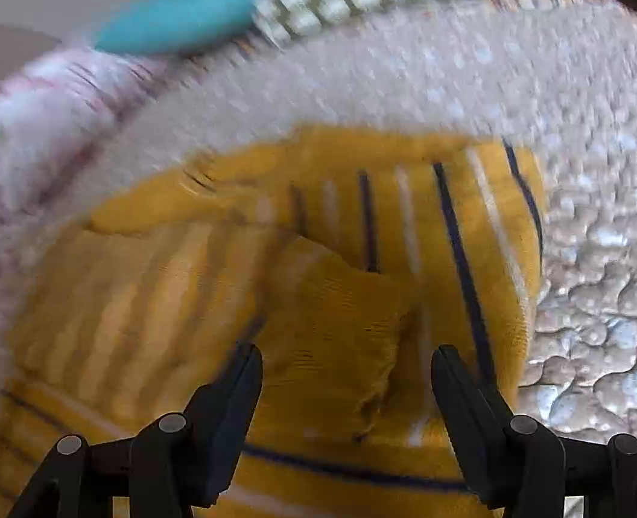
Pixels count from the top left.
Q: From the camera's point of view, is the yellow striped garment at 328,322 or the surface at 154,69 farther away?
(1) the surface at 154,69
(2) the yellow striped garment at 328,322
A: 1
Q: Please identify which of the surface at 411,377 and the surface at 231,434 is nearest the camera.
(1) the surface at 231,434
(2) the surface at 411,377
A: 1
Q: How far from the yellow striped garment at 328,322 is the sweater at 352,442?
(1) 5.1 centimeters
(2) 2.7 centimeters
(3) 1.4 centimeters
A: 1
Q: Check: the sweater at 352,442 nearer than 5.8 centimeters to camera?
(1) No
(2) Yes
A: 1
